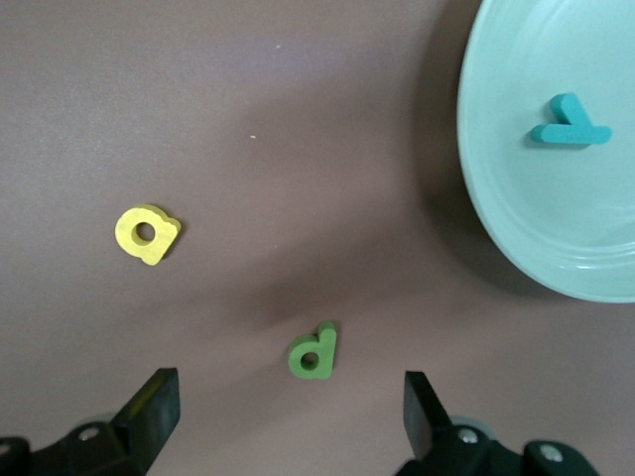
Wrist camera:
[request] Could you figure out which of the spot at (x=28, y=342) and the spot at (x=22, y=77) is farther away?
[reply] The spot at (x=28, y=342).
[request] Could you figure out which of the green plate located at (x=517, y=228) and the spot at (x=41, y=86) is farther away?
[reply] The green plate located at (x=517, y=228).
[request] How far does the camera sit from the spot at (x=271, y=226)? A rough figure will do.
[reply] Approx. 19 centimetres.
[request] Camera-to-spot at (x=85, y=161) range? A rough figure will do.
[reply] Approx. 17 centimetres.
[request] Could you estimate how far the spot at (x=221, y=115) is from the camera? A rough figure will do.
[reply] Approx. 17 centimetres.
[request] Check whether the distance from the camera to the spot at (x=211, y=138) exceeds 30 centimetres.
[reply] No.
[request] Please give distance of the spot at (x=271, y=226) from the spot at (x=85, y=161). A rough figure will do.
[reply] Approx. 9 centimetres.
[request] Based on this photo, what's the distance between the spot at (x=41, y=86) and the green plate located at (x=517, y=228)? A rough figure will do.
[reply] Approx. 23 centimetres.
